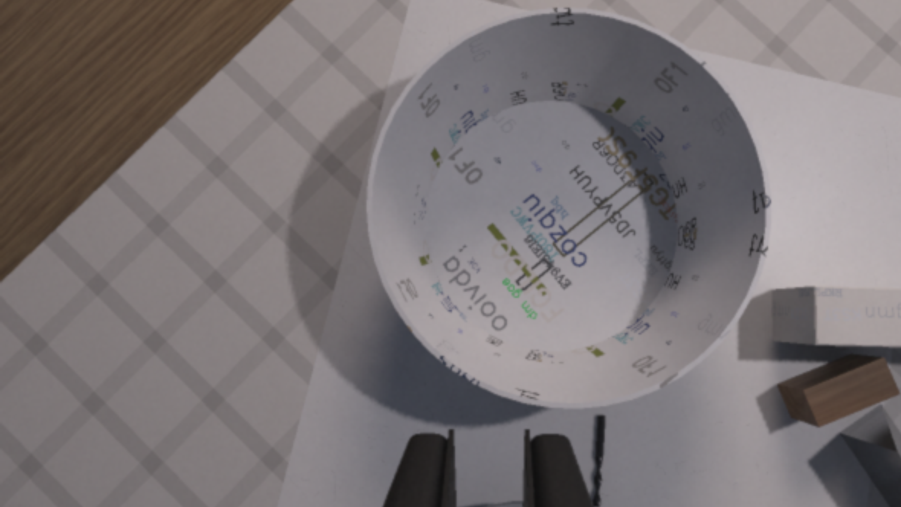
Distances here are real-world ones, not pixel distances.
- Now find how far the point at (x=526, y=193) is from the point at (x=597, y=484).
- 8 inches
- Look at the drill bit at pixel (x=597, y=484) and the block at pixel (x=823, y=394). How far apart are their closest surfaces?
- 5 inches
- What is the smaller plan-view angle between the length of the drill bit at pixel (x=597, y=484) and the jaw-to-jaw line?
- 86°
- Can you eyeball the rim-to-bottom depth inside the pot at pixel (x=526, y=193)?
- 3 inches
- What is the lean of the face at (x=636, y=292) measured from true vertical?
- 90°
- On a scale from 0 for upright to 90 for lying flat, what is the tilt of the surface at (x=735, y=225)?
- 14°
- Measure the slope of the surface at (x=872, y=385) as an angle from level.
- 0°
